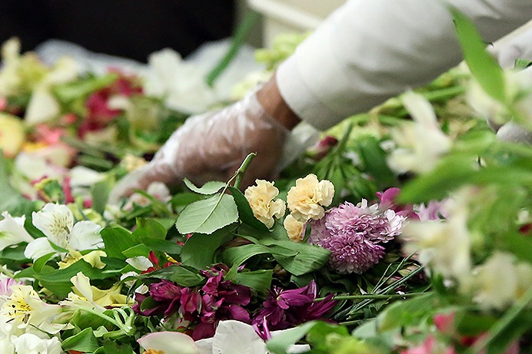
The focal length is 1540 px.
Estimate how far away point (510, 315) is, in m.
0.886
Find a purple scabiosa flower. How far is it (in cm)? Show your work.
Location: (355, 235)
Endpoints: (310, 243), (402, 226)
Size in the image = sqrt((402 - 310)**2 + (243 - 226)**2) = 94 px
Actual size ~ 7.0 cm
Distance from the camera = focal length * actual size / size in the image = 1540 * 7.0 / 94 = 114.7 cm
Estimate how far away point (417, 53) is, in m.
1.382
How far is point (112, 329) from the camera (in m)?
1.154
